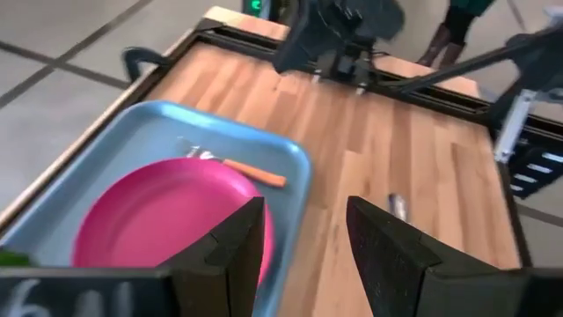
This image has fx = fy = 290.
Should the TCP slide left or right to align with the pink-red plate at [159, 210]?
left
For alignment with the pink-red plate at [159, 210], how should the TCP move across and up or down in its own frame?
7.7 inches to the left; 6.2 inches down
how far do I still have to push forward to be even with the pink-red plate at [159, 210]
approximately 10.9 inches
